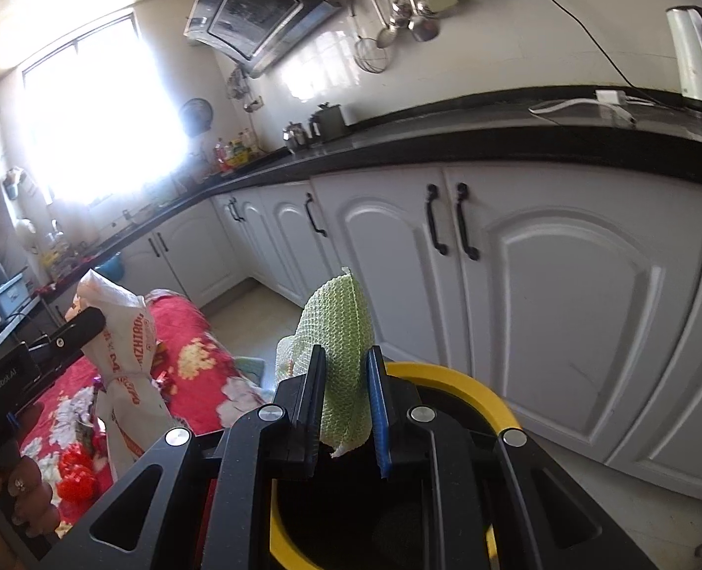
Q1. Report the depth value at the spot at column 448, row 116. (Unit: centimeters) Round it. Answer in a sentence.
A1. Measured from the camera, the spot at column 448, row 116 is 69 cm away.

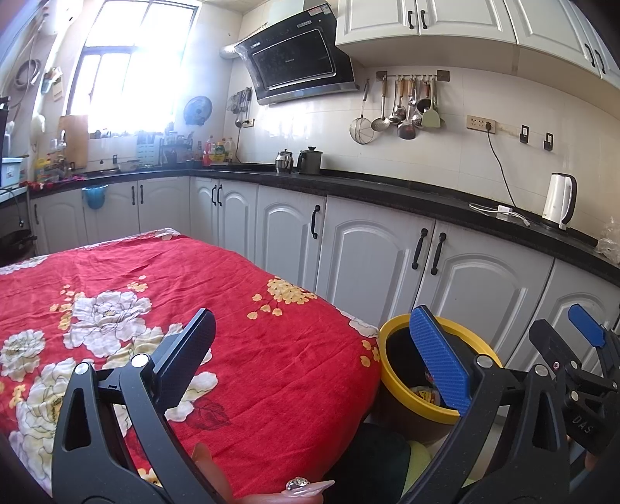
Q2. Report the depth value at the spot at column 121, row 319. (Unit: centimeters) Round it. Answer in a sentence.
A2. Measured from the camera, the spot at column 121, row 319 is 26 cm away.

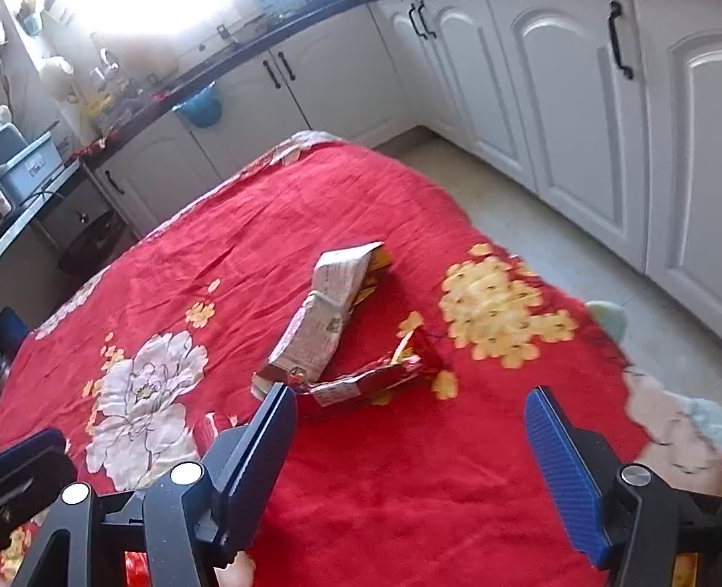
Q3. Report the depth value at the spot at column 700, row 102. (Unit: centimeters) Round it. Answer in a sentence.
A3. Measured from the camera, the spot at column 700, row 102 is 36 cm away.

